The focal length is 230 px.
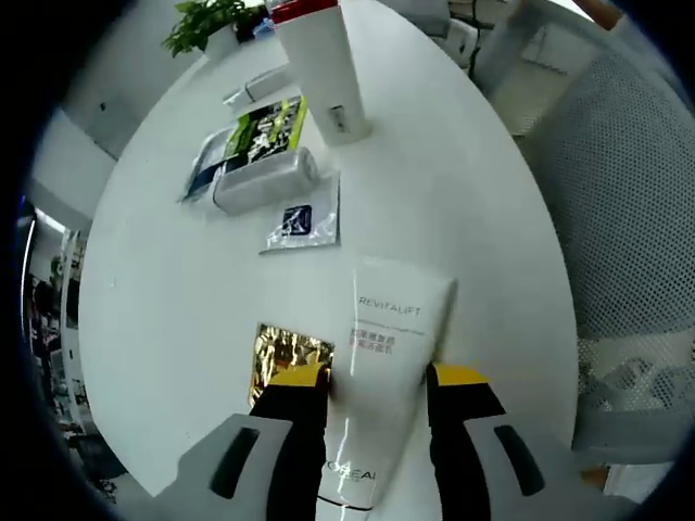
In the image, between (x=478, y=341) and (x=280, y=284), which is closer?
(x=478, y=341)

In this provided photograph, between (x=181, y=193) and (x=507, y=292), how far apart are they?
33.5 cm

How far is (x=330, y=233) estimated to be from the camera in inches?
5.87

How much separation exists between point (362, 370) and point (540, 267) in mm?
132

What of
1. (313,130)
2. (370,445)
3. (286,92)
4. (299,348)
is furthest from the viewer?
(286,92)

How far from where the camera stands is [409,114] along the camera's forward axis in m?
0.17

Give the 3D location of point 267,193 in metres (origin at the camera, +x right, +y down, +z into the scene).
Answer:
(-0.076, -0.055, 0.153)

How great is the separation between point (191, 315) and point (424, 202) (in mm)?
209

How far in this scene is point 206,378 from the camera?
136 millimetres

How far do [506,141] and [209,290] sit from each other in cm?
28.4

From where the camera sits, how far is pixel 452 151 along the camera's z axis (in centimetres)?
15.7

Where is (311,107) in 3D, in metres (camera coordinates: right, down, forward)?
(-0.042, -0.114, 0.131)

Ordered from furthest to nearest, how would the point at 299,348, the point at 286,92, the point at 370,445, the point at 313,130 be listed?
the point at 286,92, the point at 313,130, the point at 299,348, the point at 370,445

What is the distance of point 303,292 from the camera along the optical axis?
143mm

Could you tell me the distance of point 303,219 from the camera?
0.507 feet

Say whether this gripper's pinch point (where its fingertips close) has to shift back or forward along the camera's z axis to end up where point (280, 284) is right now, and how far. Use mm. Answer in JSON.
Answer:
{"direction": "forward", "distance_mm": 23}

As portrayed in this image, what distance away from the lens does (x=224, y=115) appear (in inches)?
9.09

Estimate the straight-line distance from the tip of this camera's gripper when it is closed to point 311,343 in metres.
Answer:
0.04

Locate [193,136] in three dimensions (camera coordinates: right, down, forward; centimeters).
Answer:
(-27.6, -20.6, 23.5)

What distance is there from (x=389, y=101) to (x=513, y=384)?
10.13 inches

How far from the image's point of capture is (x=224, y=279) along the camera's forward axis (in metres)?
0.15

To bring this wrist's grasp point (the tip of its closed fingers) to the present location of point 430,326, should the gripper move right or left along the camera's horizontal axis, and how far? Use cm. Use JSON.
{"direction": "right", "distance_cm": 3.4}

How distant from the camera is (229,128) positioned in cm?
21.1

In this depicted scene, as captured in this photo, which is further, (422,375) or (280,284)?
(280,284)

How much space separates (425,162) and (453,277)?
89 millimetres

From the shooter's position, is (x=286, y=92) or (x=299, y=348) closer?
(x=299, y=348)

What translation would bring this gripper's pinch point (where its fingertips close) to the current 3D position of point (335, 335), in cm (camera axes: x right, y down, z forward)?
(-1.9, -0.9, 1.0)
